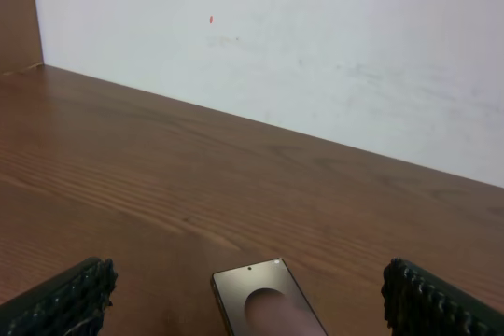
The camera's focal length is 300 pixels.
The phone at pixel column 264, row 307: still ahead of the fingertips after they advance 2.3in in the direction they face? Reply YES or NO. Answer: YES
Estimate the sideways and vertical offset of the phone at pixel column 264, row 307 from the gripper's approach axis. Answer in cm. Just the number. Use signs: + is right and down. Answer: [1.3, 14.9]
